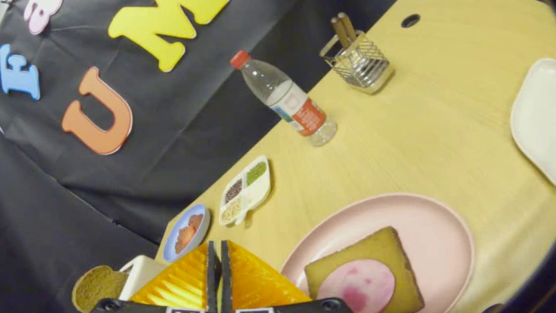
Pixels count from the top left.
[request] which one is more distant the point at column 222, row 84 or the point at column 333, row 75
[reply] The point at column 222, row 84
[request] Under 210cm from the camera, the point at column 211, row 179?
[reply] Yes
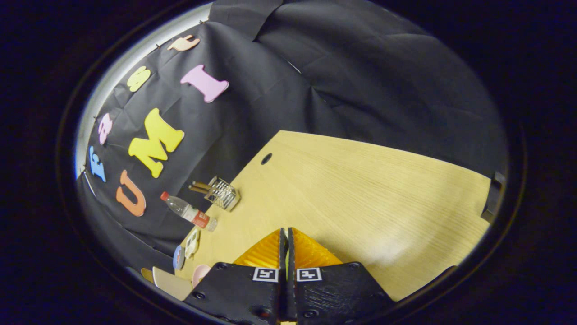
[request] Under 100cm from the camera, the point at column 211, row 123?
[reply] Yes
